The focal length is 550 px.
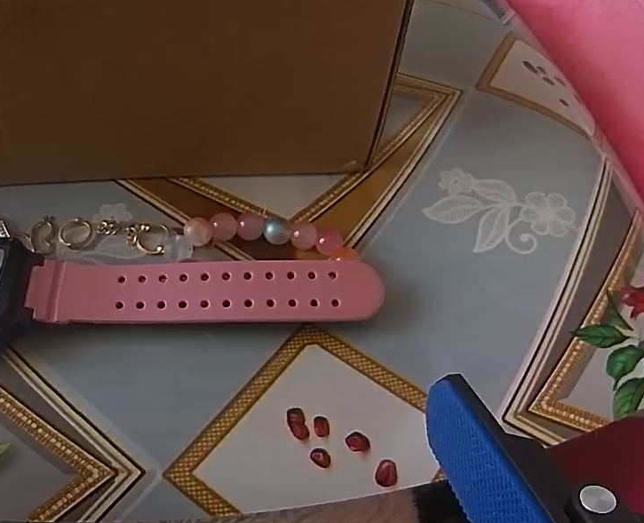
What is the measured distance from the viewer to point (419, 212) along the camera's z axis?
0.290m

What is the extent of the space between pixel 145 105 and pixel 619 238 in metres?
0.269

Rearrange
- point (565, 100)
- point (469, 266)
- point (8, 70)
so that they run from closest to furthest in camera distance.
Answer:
point (8, 70) → point (469, 266) → point (565, 100)

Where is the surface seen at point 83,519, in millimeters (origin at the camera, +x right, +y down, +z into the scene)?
(-91, 106, 187)

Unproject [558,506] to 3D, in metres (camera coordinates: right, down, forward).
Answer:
(0.041, 0.040, 0.078)

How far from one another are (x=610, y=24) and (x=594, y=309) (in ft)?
0.991

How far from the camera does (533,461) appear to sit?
90 mm

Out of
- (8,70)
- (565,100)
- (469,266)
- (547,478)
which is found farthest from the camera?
(565,100)

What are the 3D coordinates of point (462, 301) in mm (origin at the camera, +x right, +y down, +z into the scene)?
(68, 19, 259)

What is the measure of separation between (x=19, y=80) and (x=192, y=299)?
0.132 metres

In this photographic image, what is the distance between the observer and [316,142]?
0.284 m

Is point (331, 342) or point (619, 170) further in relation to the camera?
point (619, 170)

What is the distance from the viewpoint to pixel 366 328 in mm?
250

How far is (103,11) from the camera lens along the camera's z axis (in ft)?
0.644

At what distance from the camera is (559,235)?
0.934 ft

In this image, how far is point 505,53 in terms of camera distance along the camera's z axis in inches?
15.03

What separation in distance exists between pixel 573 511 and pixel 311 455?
152 mm

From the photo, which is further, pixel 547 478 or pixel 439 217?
pixel 439 217

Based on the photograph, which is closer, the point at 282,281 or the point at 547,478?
the point at 547,478

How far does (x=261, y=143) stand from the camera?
28.0 cm

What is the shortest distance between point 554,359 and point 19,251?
0.260m

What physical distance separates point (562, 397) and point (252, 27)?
0.701 ft

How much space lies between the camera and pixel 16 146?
0.252m
